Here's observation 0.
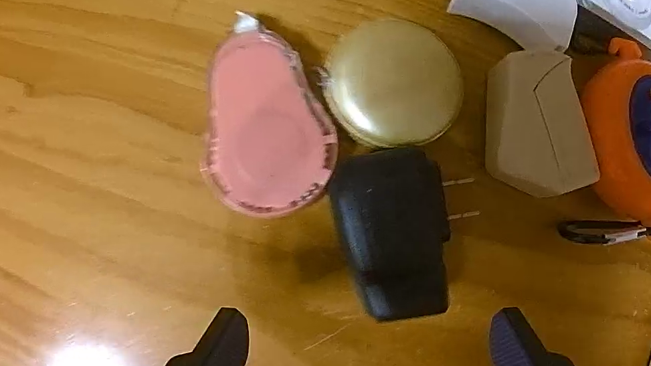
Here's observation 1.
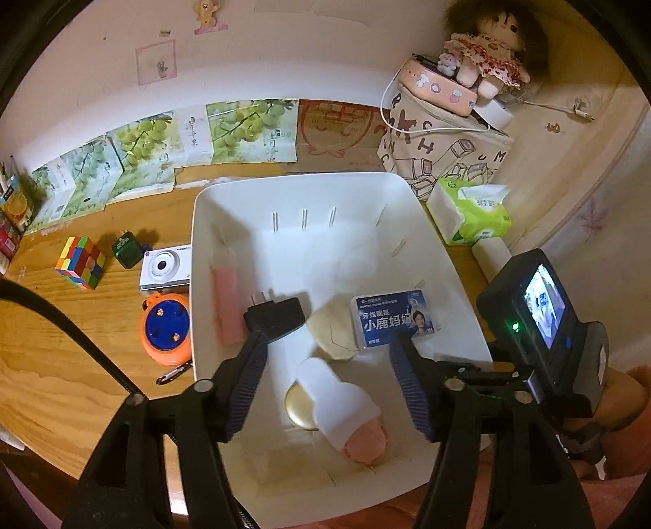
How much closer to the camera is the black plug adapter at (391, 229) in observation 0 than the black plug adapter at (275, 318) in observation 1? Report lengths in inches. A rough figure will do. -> 4
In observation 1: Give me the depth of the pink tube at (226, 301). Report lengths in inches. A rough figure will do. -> 10
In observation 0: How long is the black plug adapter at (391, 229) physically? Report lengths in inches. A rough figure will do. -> 2
